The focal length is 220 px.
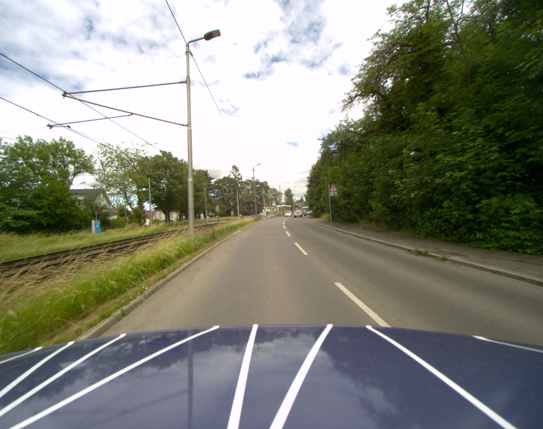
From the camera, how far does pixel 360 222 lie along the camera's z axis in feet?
54.2

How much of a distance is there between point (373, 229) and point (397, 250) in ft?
18.5

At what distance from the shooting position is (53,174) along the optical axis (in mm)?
33373

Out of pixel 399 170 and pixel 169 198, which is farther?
pixel 169 198

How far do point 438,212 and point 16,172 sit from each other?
41.8 m

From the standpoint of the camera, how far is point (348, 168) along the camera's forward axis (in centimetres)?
1769

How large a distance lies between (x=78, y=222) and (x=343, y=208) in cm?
4098

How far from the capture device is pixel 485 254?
23.3 ft

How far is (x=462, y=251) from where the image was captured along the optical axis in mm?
7775

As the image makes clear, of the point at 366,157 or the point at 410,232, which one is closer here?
the point at 410,232

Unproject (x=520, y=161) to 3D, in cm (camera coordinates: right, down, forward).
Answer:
(683, -148, 662)

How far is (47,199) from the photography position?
28048 mm

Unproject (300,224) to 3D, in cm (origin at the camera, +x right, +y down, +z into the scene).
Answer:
(309, 109, 2503)

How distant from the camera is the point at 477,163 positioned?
23.4 ft

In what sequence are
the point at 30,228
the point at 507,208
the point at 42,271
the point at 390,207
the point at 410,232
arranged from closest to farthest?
the point at 507,208 → the point at 42,271 → the point at 410,232 → the point at 390,207 → the point at 30,228

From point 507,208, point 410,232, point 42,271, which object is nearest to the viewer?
point 507,208

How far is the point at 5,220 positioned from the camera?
2284 cm

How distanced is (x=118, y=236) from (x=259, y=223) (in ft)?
50.1

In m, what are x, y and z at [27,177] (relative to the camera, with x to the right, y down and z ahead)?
(-31.49, -4.79, 26.16)

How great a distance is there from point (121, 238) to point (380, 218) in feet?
72.1

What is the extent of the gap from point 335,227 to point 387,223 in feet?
18.9

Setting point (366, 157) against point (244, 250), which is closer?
point (244, 250)

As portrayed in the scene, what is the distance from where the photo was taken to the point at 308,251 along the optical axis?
29.2ft
